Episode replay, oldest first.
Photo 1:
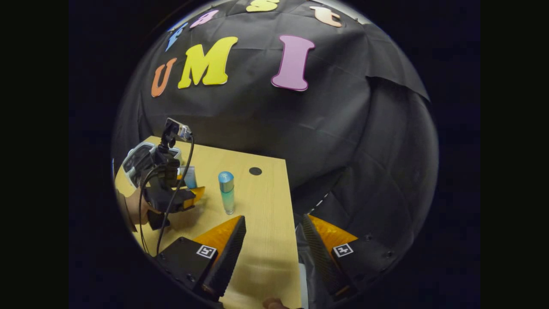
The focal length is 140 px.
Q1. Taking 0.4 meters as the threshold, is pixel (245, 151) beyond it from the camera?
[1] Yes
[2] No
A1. 1

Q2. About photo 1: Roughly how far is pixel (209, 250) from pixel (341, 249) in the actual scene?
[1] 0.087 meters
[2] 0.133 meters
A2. 1

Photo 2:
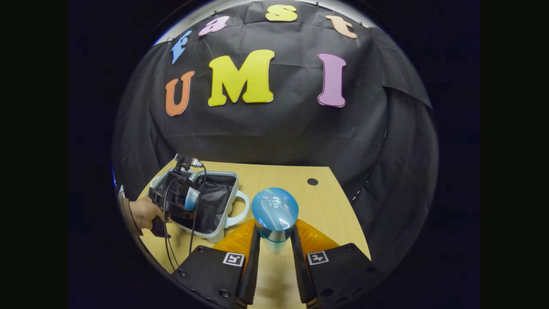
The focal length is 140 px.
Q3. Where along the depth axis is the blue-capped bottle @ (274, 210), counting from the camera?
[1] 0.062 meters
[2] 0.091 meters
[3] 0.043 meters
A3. 2

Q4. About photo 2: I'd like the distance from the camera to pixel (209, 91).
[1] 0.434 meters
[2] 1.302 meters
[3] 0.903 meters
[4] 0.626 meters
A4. 4

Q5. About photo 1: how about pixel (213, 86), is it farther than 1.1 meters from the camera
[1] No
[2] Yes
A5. 1

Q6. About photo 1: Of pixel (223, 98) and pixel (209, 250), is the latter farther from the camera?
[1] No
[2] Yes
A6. 1

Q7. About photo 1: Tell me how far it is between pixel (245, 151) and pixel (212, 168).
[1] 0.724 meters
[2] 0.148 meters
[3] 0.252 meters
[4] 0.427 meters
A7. 3

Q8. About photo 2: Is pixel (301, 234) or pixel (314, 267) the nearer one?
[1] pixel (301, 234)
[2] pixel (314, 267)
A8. 2

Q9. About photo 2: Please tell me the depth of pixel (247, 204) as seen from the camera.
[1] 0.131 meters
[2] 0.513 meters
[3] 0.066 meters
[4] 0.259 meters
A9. 2

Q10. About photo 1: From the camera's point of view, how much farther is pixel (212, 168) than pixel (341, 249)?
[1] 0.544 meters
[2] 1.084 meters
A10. 1

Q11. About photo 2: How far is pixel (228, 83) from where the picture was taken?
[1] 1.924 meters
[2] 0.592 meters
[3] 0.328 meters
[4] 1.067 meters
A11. 2

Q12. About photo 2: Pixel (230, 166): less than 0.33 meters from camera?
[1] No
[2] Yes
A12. 1

